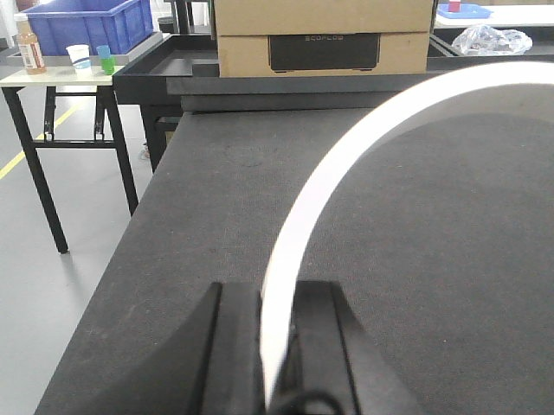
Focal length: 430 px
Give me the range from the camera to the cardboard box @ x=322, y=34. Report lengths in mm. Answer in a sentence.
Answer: Along the camera's viewing axis, the cardboard box @ x=322, y=34 is 937 millimeters out.
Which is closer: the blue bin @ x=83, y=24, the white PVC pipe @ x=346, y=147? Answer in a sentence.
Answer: Depth-wise, of the blue bin @ x=83, y=24 and the white PVC pipe @ x=346, y=147, the nearer is the white PVC pipe.
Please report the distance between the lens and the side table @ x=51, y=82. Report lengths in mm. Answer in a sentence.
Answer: The side table @ x=51, y=82 lies at roughly 1480 millimeters from the camera.
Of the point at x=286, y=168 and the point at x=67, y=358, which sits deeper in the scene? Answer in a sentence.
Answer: As for the point at x=286, y=168 and the point at x=67, y=358, the farther away is the point at x=286, y=168.
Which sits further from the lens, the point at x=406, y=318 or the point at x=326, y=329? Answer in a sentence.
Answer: Between the point at x=326, y=329 and the point at x=406, y=318, the object deeper in the scene is the point at x=406, y=318.
